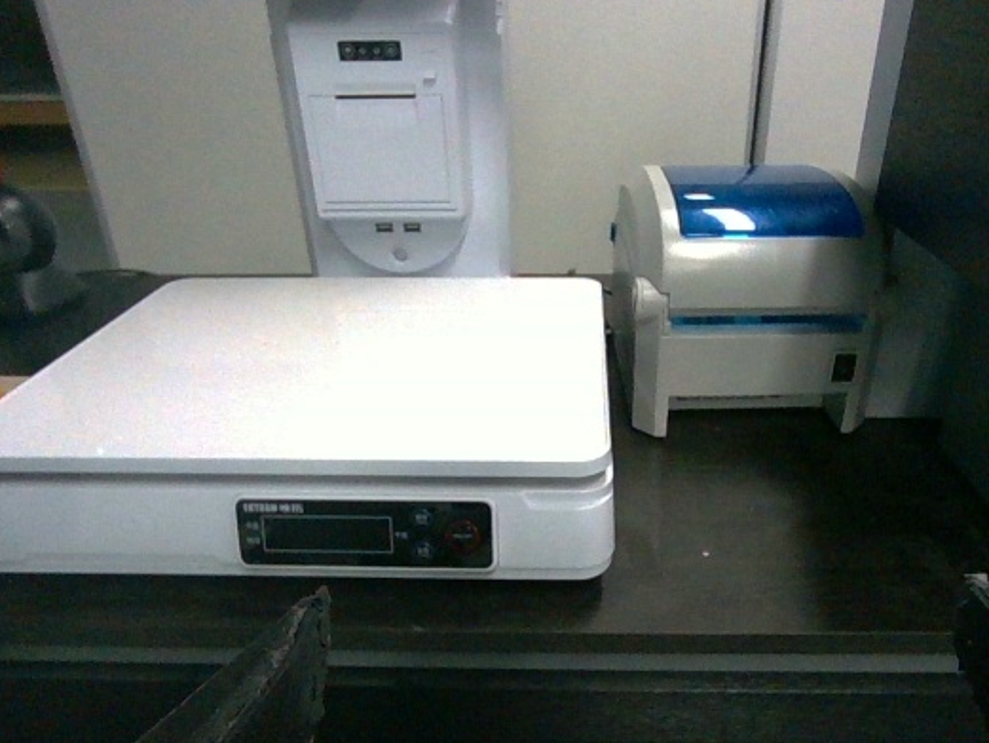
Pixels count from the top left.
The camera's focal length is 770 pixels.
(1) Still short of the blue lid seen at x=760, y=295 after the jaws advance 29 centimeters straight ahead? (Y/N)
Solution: Y
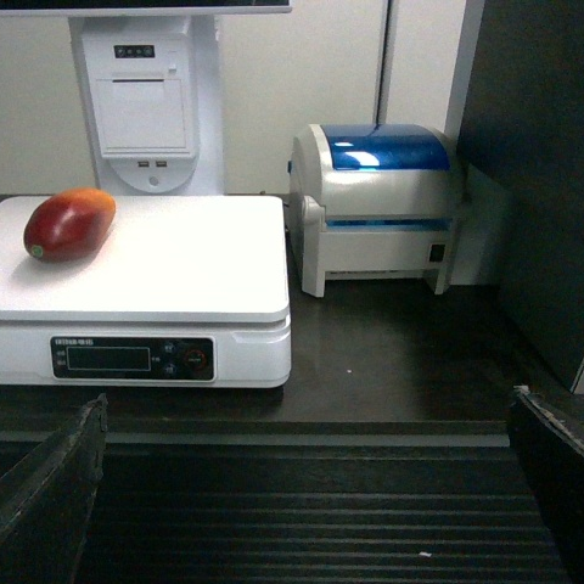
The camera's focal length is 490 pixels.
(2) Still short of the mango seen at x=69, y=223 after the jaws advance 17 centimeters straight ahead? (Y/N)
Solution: Y
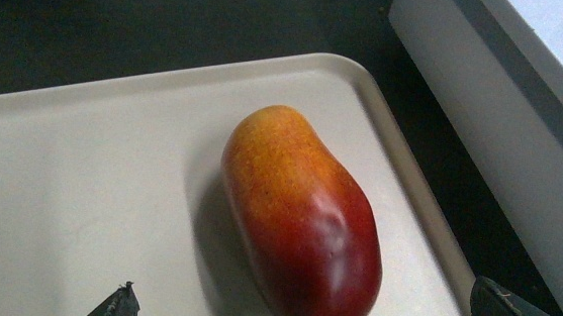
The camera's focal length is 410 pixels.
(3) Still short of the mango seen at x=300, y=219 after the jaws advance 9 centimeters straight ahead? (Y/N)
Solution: N
